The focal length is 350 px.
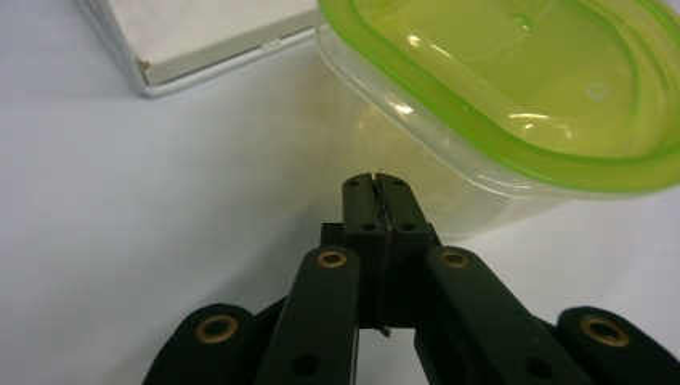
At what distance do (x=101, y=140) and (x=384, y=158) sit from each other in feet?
0.333

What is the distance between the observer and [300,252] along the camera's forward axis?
0.378ft

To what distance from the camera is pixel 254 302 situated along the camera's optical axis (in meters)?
0.106

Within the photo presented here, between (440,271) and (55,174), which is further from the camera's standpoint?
(55,174)

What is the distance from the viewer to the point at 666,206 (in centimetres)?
14.8

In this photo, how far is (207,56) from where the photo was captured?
0.136 metres

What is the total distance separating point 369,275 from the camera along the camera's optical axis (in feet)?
0.256

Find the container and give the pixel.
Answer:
[496, 103]

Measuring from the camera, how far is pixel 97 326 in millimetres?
96

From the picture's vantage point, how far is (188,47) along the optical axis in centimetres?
13.1

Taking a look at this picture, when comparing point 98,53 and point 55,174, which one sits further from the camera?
point 98,53

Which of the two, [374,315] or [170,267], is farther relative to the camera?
[170,267]

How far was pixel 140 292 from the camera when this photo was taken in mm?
102

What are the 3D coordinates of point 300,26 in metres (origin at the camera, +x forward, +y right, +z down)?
(0.155, -0.018, -0.074)

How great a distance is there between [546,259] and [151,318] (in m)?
0.133

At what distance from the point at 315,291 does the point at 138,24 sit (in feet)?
0.426

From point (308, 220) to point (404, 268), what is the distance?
5.0 cm

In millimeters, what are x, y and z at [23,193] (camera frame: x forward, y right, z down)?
(110, -101, 0)
